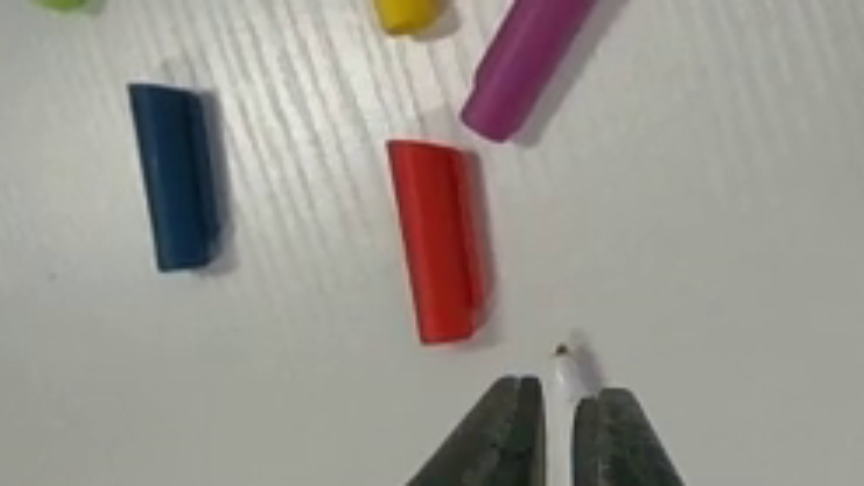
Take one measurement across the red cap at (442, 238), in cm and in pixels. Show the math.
True size: about 4.0 cm
Edge pixels: (432, 143), (454, 345)
Size in pixels = sqrt((454 - 432)^2 + (345 - 143)^2) = 203 px
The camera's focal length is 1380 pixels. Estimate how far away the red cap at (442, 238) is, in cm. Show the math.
Depth = focal length * true size / size in pixels = 1380 * 4.0 / 203 = 27.2 cm
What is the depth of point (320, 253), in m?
0.292
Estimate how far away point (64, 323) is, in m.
0.315
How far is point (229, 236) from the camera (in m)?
0.299
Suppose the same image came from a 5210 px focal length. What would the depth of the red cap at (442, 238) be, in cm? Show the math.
Depth = focal length * true size / size in pixels = 5210 * 4.0 / 203 = 102.7 cm
